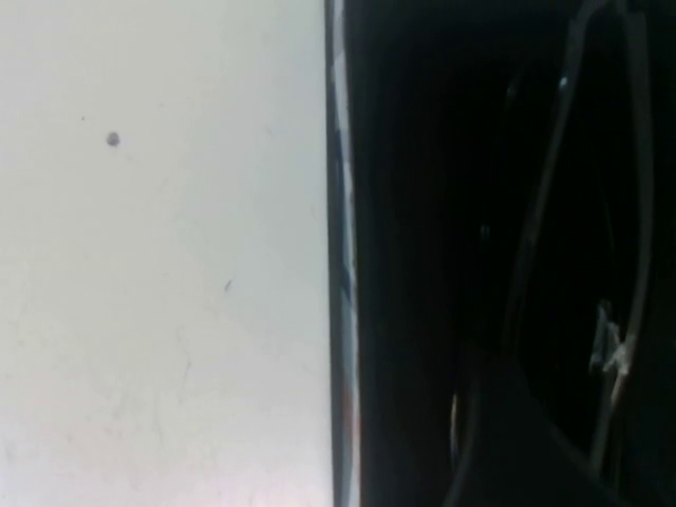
Q1. Tell me how far into the scene the spot at (36, 15) sits, measured from the camera. Give it in millimetres. Tell me briefly.
A1. Maybe 155 mm.

Q2. How much distance lies between the spot at (128, 387) and the spot at (171, 132), point to point in millimetres? Tell me briefly.
A2. Approximately 69 mm.

Q3. How far into the scene is the spot at (134, 196), counting from the camera in millimetres? Answer in a sentence.
A3. It's about 164 mm away.

